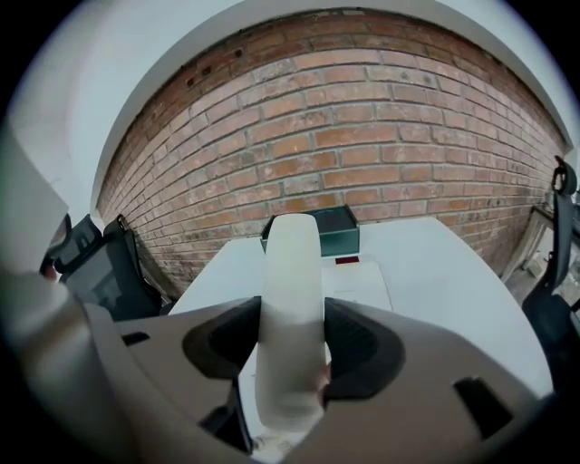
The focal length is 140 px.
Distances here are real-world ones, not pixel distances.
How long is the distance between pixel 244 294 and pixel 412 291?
35.4 centimetres

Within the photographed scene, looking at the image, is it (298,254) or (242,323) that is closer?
(242,323)

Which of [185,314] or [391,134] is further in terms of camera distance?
[391,134]

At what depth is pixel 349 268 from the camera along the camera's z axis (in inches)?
8.17

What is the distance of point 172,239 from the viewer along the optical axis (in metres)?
0.660

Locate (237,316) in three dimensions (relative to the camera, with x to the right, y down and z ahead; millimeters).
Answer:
(-29, 45, 63)

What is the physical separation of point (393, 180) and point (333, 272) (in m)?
0.355

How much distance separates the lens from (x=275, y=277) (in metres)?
0.096

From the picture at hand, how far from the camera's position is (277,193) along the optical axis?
1.417ft

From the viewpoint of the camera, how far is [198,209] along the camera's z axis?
0.516m

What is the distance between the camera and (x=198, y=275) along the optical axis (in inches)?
15.17

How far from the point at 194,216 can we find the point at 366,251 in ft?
2.229

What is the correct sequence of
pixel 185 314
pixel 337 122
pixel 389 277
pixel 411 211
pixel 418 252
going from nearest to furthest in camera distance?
pixel 185 314
pixel 389 277
pixel 418 252
pixel 337 122
pixel 411 211

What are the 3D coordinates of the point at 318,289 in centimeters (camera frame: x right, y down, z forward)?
(1.9, 4.1, 9.2)

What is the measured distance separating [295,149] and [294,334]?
0.411 meters

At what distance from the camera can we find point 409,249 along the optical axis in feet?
0.943

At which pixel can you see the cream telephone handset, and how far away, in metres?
[291,298], 0.087 metres

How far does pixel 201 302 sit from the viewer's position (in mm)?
290
